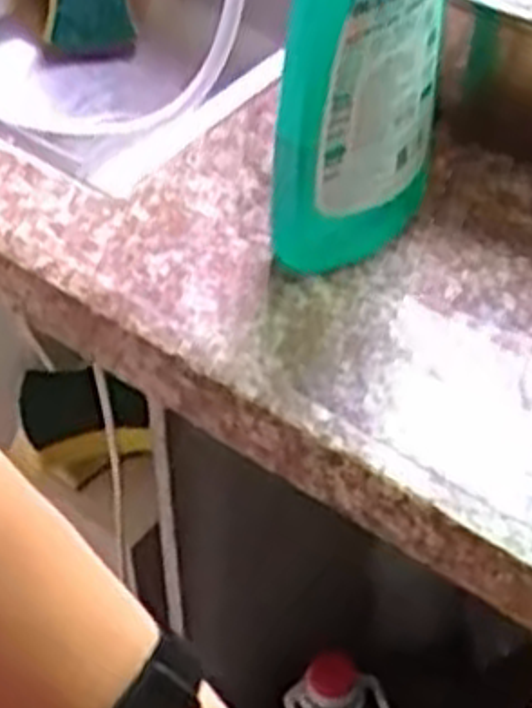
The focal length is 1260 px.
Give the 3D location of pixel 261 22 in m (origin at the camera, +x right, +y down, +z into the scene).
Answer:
(-0.003, -0.249, 0.959)

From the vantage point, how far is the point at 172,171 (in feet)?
2.244

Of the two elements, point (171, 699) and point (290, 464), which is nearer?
point (171, 699)

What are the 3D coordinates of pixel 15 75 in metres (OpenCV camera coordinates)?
(-0.206, -0.229, 1.052)

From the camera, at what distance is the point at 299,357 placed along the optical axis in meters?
0.590

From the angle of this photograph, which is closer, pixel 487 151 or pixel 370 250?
pixel 370 250

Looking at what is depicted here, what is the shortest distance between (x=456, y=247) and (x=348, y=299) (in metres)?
0.067

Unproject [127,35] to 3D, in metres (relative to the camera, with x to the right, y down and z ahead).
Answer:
(-0.111, -0.255, 1.025)

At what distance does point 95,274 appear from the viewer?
2.057 feet

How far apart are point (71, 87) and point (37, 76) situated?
0.048 metres

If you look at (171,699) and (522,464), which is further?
(522,464)

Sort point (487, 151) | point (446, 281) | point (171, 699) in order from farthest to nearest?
point (487, 151)
point (446, 281)
point (171, 699)

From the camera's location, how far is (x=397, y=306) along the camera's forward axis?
2.030 ft

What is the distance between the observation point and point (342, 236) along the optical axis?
24.88 inches

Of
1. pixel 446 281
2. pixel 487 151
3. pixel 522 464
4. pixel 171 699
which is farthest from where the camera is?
pixel 487 151

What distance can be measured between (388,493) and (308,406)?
0.183 ft

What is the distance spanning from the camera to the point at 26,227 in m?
0.651

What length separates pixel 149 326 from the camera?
0.594 metres

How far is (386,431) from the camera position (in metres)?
0.565

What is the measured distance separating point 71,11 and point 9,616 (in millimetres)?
772

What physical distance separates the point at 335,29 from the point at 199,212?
149 millimetres

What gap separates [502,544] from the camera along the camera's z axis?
1.708 feet

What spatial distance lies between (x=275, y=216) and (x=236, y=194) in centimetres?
5.4
